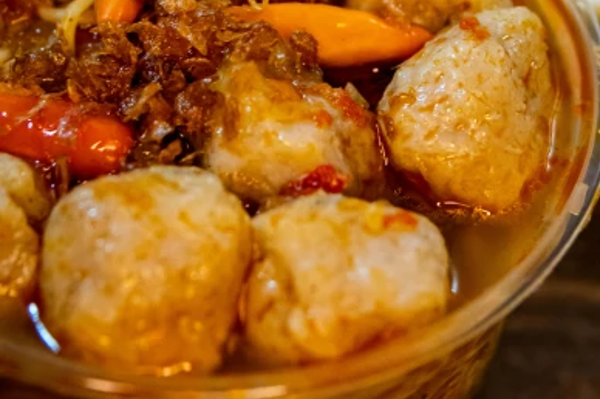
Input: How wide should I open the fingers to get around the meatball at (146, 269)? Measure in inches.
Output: 1.3 inches or so.
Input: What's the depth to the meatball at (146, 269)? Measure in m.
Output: It's 0.226 metres away.
